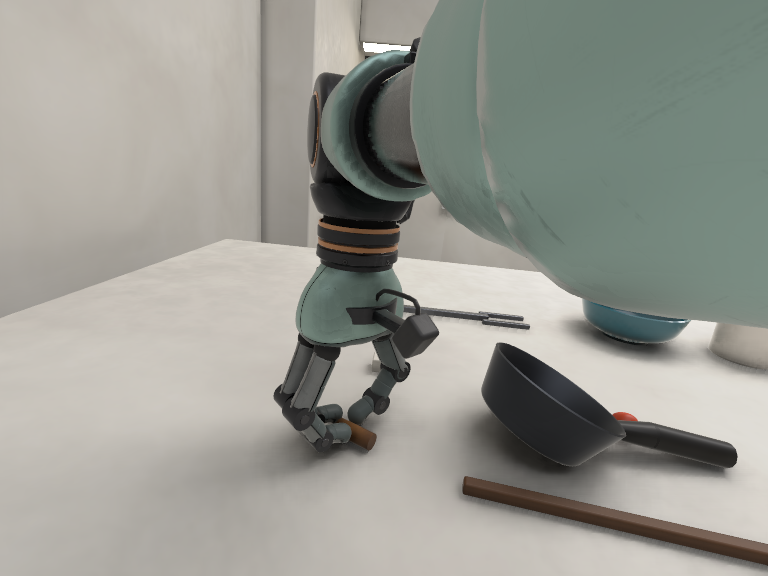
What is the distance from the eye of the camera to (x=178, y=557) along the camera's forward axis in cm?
21.6

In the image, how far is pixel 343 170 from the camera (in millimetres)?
193

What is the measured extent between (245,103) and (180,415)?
4.601ft

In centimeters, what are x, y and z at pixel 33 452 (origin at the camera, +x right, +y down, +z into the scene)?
(-25.6, 12.0, 27.8)

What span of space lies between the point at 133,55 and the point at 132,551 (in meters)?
1.02

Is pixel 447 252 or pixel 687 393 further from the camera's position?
pixel 447 252

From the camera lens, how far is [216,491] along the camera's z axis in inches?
10.26

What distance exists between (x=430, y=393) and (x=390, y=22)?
8.651 ft

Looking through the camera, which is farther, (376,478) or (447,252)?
(447,252)

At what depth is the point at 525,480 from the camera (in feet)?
0.97

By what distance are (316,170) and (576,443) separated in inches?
10.50

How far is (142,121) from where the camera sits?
90.6 centimetres

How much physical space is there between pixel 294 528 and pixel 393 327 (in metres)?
0.14

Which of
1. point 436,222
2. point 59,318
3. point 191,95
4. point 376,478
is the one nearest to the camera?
point 376,478

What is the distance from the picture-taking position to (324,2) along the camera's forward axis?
60.92 inches

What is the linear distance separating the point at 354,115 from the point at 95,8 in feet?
3.03

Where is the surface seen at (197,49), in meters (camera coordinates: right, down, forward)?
(-0.534, -0.683, 1.093)

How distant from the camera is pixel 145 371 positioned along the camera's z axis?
0.39 meters

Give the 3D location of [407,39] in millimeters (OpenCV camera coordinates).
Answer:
(147, -1555, 2387)

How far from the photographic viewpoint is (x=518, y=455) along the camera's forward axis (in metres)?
0.32

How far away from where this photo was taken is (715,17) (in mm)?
25

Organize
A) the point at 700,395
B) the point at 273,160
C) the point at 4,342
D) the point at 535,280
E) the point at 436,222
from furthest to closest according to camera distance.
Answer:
the point at 436,222 > the point at 273,160 > the point at 535,280 > the point at 700,395 > the point at 4,342
